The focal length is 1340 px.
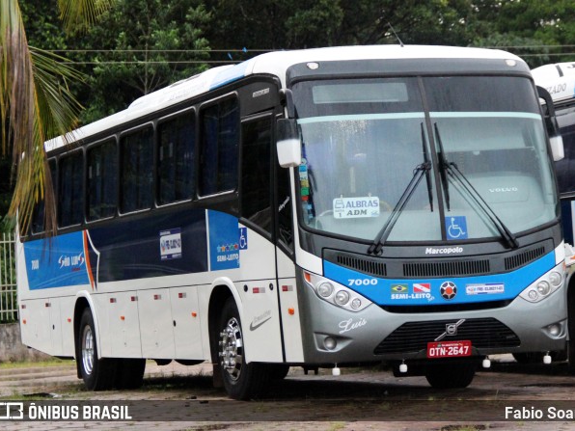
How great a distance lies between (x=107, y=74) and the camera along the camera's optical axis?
34.8 metres

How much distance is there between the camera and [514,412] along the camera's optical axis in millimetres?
11451

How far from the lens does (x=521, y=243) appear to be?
12271 mm

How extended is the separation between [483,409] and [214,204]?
150 inches

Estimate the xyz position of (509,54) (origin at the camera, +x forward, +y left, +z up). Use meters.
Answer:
(13.36, -2.23, 1.61)

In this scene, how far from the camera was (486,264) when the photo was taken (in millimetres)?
12155

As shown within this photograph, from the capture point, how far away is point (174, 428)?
36.7 feet

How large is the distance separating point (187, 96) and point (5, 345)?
1184 centimetres

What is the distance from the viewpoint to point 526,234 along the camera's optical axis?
12.3 meters

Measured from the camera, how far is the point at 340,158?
12.2m

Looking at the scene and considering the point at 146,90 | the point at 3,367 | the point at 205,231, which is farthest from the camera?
the point at 146,90

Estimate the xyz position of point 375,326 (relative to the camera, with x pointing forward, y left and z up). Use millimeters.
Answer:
(11840, -783, -984)

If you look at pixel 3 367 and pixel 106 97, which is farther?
pixel 106 97

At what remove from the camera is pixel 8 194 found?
35.7 m

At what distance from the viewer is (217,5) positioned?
37698 millimetres

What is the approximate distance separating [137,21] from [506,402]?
24.8 meters

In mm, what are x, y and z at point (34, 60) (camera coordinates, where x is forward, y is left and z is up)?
(14350, 2719, 1668)

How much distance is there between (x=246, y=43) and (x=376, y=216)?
27.5 metres

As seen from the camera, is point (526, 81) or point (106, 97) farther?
point (106, 97)

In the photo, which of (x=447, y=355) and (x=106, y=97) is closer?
(x=447, y=355)

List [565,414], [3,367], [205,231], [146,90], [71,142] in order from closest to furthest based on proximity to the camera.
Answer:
[565,414]
[205,231]
[71,142]
[3,367]
[146,90]

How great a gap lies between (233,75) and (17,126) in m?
2.74

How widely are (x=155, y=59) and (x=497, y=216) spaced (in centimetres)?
2352
